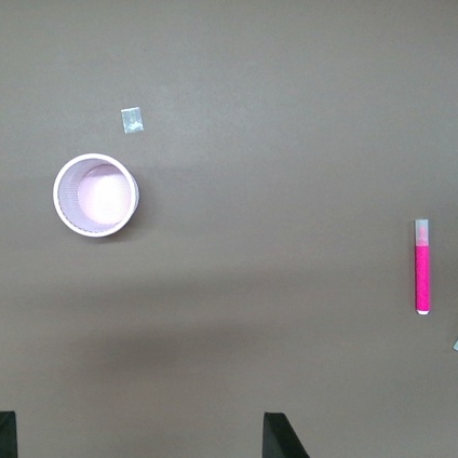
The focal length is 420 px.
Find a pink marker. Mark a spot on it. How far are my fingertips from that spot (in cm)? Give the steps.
Where the fingertips would meet: at (141, 422), depth: about 16.4 cm
Pink marker: at (421, 224), depth: about 55.7 cm
Ahead = object depth - fingertip depth = 55.7 - 16.4 = 39.3 cm
Right of the fingertips: about 35.1 cm
Down from the fingertips: about -11.6 cm
Straight-line distance = sqrt(ahead^2 + right^2 + down^2) = sqrt(39.3^2 + 35.1^2 + (-11.6)^2) = 54.0 cm
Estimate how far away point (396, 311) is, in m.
0.579
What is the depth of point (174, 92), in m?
0.532
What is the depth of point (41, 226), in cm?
55.9
